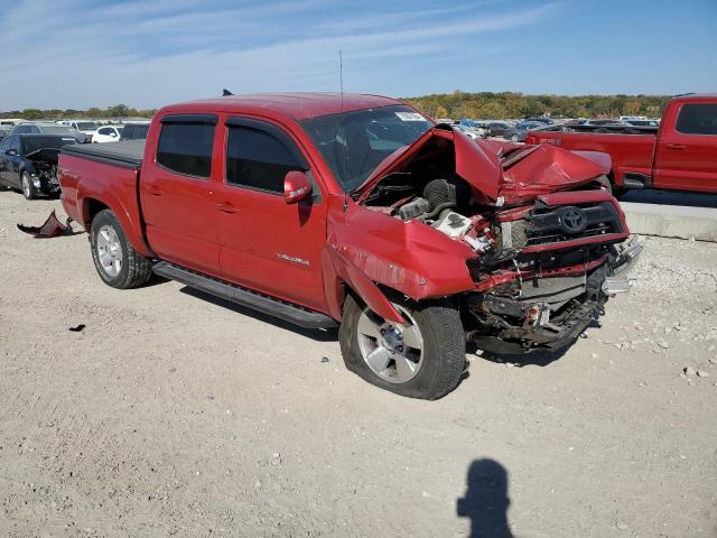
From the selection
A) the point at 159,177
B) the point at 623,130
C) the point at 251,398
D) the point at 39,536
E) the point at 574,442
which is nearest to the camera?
the point at 39,536

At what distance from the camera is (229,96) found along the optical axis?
18.3 feet

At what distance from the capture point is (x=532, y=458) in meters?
3.38

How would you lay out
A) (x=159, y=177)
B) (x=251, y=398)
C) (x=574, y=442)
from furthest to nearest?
1. (x=159, y=177)
2. (x=251, y=398)
3. (x=574, y=442)

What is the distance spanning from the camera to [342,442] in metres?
3.60

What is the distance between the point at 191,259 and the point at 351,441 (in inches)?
103

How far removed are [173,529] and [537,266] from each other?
2.66 metres

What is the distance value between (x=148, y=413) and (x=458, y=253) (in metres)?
2.32

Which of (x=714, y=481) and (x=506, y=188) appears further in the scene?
(x=506, y=188)

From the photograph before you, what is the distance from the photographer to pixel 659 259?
7.07 metres

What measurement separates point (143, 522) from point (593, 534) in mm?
2177

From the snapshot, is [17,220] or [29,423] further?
[17,220]

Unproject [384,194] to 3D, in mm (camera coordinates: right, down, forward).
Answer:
(189, -536, 4281)

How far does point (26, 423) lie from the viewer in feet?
12.8

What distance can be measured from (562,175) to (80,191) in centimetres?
508

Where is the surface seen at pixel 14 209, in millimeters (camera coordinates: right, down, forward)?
(-7204, -1253, 12453)

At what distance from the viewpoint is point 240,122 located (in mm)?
4742

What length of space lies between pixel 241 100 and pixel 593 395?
3.64 metres

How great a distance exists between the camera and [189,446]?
3.60 m

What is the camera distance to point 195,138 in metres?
5.18

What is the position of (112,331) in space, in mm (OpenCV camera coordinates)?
(-2244, 567, 5434)

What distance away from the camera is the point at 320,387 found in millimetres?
4258

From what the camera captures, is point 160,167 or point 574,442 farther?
point 160,167
